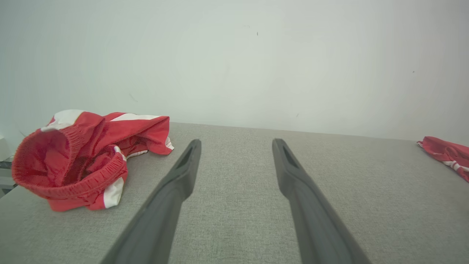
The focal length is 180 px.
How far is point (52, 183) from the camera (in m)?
0.20
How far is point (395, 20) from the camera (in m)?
0.52
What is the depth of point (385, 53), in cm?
55.8
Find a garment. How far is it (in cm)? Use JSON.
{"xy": [69, 166], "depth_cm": 20.0}
